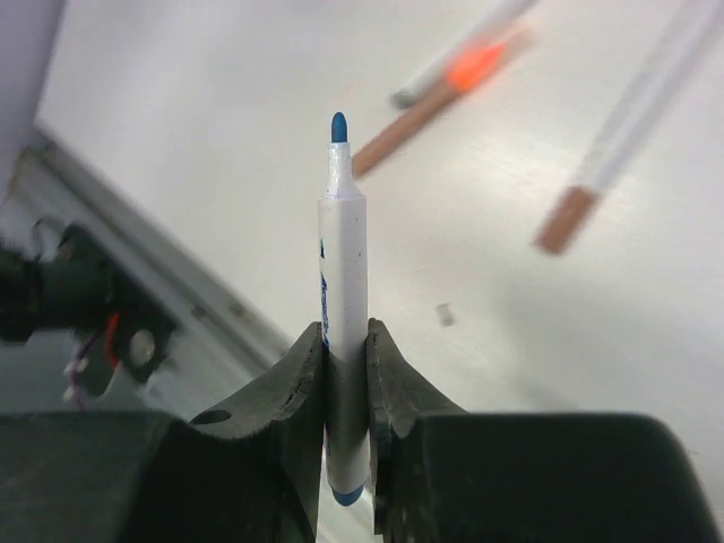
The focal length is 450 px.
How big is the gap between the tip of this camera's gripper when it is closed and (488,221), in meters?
0.109

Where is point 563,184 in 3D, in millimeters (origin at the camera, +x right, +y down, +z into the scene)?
(91, -41, 203)

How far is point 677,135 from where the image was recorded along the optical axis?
180 mm

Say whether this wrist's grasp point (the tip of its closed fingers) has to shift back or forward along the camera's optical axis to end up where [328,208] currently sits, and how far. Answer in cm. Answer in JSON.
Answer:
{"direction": "back", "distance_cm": 4.0}

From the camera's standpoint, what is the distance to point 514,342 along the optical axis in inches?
8.37

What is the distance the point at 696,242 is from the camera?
0.573ft

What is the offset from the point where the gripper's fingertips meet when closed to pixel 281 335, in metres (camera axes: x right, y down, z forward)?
(-0.049, 0.021, 0.146)

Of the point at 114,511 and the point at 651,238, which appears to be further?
the point at 651,238

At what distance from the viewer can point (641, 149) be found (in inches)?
7.36

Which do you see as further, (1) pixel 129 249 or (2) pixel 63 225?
(2) pixel 63 225

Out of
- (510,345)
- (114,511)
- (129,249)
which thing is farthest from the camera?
(129,249)

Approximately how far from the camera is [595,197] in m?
0.195

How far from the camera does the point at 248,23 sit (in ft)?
1.089

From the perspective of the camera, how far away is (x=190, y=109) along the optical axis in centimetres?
36.6

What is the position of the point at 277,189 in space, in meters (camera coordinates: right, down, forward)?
(-0.059, -0.058, 0.305)

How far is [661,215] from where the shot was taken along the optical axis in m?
0.182

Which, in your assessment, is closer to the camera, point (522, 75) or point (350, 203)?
point (350, 203)

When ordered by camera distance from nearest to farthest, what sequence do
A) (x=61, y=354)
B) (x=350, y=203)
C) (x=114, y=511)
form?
(x=114, y=511) → (x=350, y=203) → (x=61, y=354)

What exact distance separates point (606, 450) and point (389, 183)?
23.3cm

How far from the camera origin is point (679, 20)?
0.182 metres

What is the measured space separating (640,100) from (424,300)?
0.436 ft

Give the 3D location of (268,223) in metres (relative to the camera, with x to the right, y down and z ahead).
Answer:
(-0.066, -0.035, 0.308)

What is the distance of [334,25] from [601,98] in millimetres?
174

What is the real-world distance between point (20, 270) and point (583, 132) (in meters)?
0.378

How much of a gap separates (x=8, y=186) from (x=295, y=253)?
1.668ft

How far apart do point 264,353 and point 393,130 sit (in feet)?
0.547

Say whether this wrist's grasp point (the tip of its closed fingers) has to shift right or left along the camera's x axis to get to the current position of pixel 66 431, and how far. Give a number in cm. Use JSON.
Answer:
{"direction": "left", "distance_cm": 1.7}
